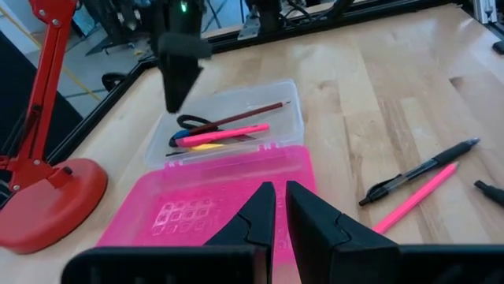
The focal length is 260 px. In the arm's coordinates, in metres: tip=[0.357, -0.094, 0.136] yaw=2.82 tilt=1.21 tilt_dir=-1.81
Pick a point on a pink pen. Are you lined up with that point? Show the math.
Pink pen: at (222, 136)
Spot straight below the gripper: below the picture
Error right in the picture: about -0.089 m
Error up in the picture: about 0.215 m
Picture right, in the arm's axes = (cos(yaw), sin(yaw)) = (cos(2.82), sin(2.82)) = (-0.949, 0.316)
Picture up, in the arm's axes = (-sin(yaw), cos(yaw)) = (-0.316, -0.949)
Move = error right * picture right + error up * picture up = -0.089 * (-0.949, 0.316) + 0.215 * (-0.316, -0.949) = (0.017, -0.232) m
Goal = tip + move = (0.357, -0.094) + (0.017, -0.232) = (0.374, -0.326) m
Length of the move = sqrt(0.017^2 + (-0.232)^2) = 0.233 m
Lined up (within 0.02 m)? 0.233 >= 0.02, so no
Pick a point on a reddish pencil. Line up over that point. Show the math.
Reddish pencil: at (246, 115)
Spot straight below the gripper: below the picture
Error right in the picture: about -0.054 m
Error up in the picture: about 0.258 m
Picture right, in the arm's axes = (cos(yaw), sin(yaw)) = (cos(2.82), sin(2.82)) = (-0.949, 0.316)
Picture up, in the arm's axes = (-sin(yaw), cos(yaw)) = (-0.316, -0.949)
Move = error right * picture right + error up * picture up = -0.054 * (-0.949, 0.316) + 0.258 * (-0.316, -0.949) = (-0.030, -0.262) m
Goal = tip + move = (0.357, -0.094) + (-0.030, -0.262) = (0.327, -0.356) m
Length of the move = sqrt((-0.030)^2 + (-0.262)^2) = 0.264 m
Lined up already (within 0.02 m)? 0.264 >= 0.02, so no
